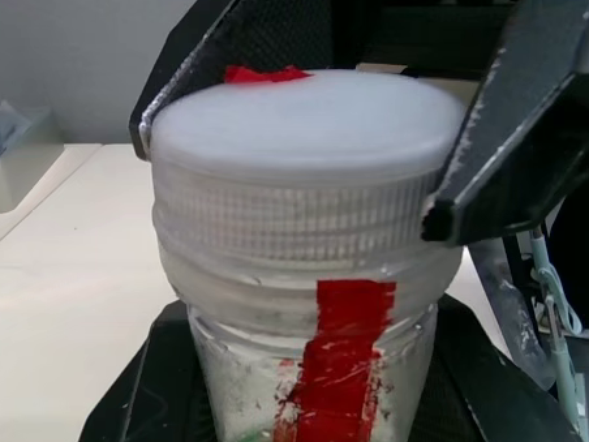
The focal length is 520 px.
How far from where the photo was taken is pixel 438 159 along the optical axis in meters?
0.06

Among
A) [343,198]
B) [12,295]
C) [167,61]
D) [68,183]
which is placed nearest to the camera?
[343,198]

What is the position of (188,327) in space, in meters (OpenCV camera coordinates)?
(-0.015, 0.015, 0.069)

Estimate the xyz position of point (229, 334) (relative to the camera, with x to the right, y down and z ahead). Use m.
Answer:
(-0.008, 0.013, 0.059)

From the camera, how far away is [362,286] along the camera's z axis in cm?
5.3

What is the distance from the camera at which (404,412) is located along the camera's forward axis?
6.4 centimetres

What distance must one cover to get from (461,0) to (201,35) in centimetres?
5.6

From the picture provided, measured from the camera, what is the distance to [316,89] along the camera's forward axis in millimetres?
67

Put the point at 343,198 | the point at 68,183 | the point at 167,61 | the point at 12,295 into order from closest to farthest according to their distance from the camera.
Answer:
the point at 343,198 < the point at 167,61 < the point at 12,295 < the point at 68,183

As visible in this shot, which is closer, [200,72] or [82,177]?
[200,72]

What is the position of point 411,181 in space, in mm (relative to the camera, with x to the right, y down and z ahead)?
(12, -4, 53)

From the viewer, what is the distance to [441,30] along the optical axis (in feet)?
0.35

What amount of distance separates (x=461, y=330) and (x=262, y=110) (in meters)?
0.04

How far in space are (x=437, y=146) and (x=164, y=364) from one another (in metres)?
0.04

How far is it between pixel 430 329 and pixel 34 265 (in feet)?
1.29

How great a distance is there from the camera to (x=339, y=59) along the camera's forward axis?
11.3 centimetres

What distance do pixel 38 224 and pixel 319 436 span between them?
17.77 inches

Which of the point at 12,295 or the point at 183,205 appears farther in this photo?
the point at 12,295

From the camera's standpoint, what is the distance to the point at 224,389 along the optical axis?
0.204 feet

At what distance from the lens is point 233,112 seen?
0.202 ft

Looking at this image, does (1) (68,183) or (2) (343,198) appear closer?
(2) (343,198)

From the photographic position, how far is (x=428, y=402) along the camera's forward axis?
6.7 centimetres
